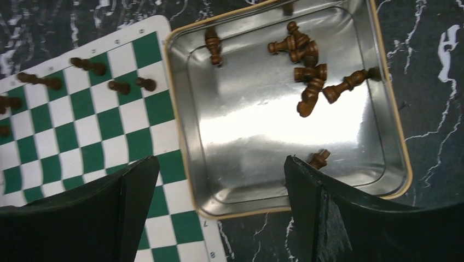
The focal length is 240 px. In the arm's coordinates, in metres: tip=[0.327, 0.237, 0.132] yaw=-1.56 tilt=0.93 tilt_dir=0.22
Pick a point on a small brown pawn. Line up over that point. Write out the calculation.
Small brown pawn: at (121, 87)
Where the gripper would land: (251, 151)
Offset right in the picture ≈ -0.156 m
Offset up in the picture ≈ 0.078 m
Picture right, in the arm's axes = (cos(yaw), sin(yaw)) = (cos(-1.56), sin(-1.56)) = (0.011, -1.000)
Picture up, in the arm's axes = (-sin(yaw), cos(yaw)) = (1.000, 0.011)
Move = offset right × picture right + offset up × picture up = -0.156 × (0.011, -1.000) + 0.078 × (1.000, 0.011) = (0.076, 0.157) m
Goal = tip + move = (0.327, 0.237) + (0.076, 0.157) = (0.403, 0.394) m
Length of the move = √(0.076² + 0.157²) = 0.174 m
Lined up before moving (within 0.02 m)? 0.174 ≥ 0.02, so no
